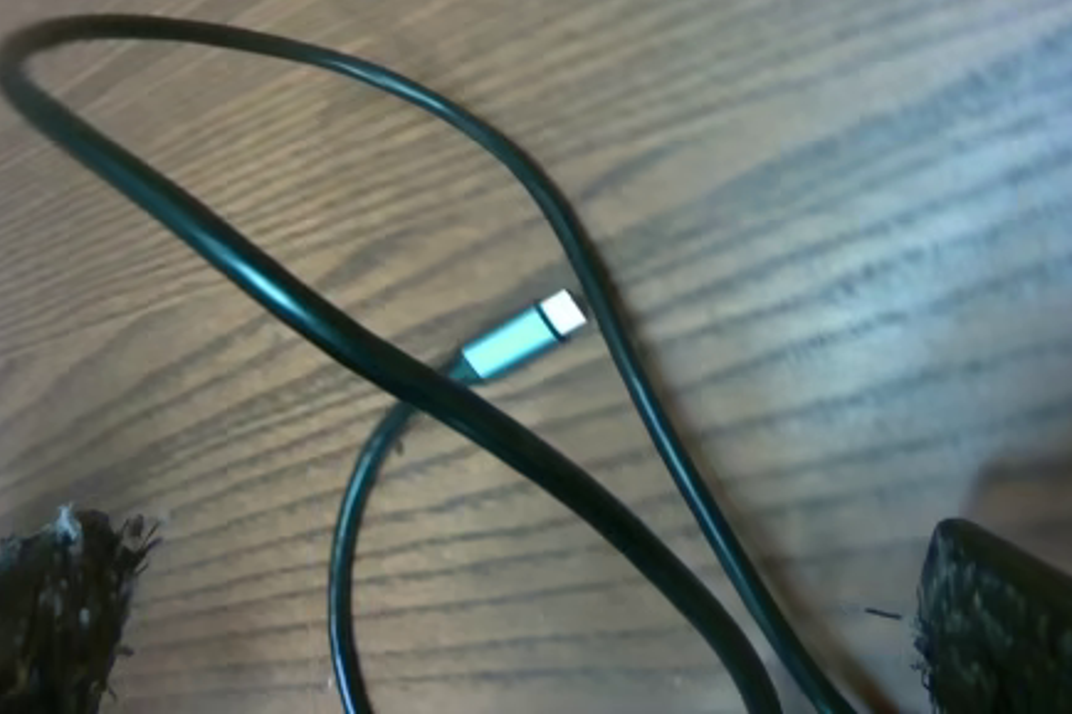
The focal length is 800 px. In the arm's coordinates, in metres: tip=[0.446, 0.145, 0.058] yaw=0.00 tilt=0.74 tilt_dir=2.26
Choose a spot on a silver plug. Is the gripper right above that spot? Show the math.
Silver plug: pixel (524, 337)
Spot straight below the gripper: (708, 488)
Error right in the picture: about -0.038 m
Error up in the picture: about 0.029 m
Picture right, in the arm's axes = (cos(yaw), sin(yaw)) = (cos(0.00), sin(0.00)) = (1.000, 0.000)
Picture up, in the arm's axes = (-sin(yaw), cos(yaw)) = (0.000, 1.000)
Move = error right * picture right + error up * picture up = -0.038 * (1.000, 0.000) + 0.029 * (0.000, 1.000) = (-0.038, 0.029) m
Goal = tip + move = (0.446, 0.145) + (-0.038, 0.029) = (0.408, 0.174) m
Length of the move = sqrt((-0.038)^2 + 0.029^2) = 0.048 m
Lined up (within 0.02 m)? 0.048 >= 0.02, so no
